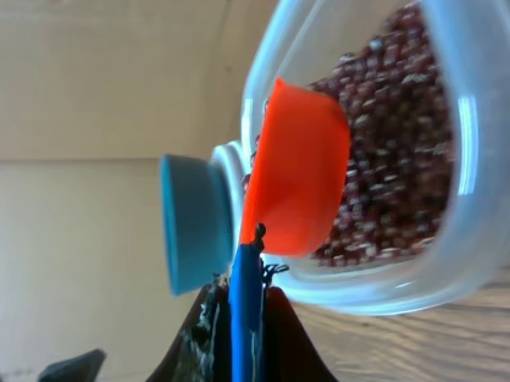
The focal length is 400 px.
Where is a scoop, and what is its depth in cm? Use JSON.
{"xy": [298, 176], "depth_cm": 12.7}
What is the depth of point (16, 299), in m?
1.051
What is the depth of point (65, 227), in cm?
114.2
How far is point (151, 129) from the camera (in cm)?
102.6
